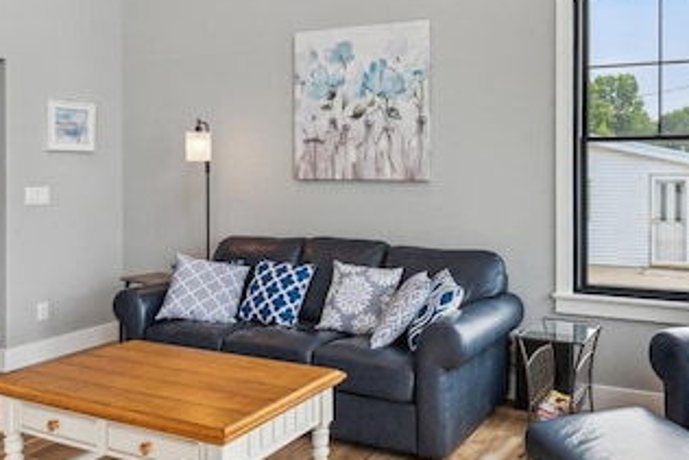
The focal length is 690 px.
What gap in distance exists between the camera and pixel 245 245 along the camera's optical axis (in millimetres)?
4585

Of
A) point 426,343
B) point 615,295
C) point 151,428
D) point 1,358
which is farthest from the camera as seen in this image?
point 1,358

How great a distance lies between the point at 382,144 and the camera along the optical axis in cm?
433

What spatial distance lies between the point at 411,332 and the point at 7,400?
1.69 meters

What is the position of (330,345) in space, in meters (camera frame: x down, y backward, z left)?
(0.56, -3.47, 0.05)

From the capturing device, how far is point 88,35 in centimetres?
532

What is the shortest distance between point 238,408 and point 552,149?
228cm

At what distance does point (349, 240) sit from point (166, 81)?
81.2 inches

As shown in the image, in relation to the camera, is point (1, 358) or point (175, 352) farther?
point (1, 358)

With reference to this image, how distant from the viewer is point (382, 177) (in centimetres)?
436

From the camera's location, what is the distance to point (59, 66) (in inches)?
203

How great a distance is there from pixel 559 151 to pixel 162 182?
3.06m

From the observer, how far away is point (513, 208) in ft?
12.9

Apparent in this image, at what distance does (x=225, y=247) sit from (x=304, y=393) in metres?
2.15

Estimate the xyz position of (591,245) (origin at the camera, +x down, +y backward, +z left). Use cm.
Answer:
(9, -378, -140)

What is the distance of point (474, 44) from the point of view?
3.98 metres

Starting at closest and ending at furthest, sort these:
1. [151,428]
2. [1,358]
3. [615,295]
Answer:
[151,428]
[615,295]
[1,358]

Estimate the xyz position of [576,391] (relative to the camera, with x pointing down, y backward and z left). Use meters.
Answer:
(0.77, -3.24, -1.11)

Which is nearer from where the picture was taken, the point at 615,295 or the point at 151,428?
the point at 151,428

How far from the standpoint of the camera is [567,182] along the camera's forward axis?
3.73 metres

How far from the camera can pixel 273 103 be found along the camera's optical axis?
4796mm

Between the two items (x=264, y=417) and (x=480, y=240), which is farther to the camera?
(x=480, y=240)

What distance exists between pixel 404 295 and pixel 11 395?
172 cm
